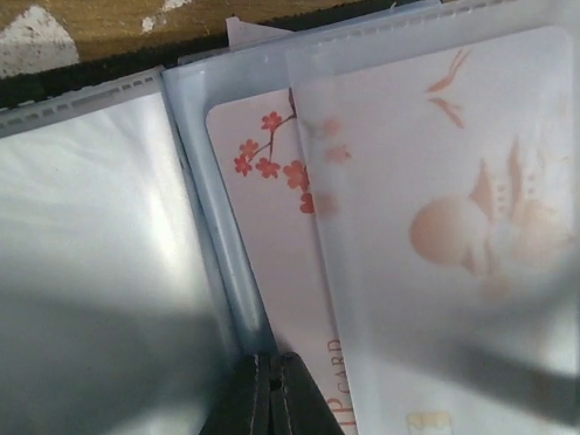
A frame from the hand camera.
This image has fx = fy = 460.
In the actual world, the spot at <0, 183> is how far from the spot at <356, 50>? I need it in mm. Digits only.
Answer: 56
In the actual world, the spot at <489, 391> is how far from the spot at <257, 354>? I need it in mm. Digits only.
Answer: 47
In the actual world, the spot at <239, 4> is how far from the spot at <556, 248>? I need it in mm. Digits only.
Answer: 72
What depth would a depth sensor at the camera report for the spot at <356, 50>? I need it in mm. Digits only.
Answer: 73
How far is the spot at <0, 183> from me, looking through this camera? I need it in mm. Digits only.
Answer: 61
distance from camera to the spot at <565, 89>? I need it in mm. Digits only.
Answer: 74
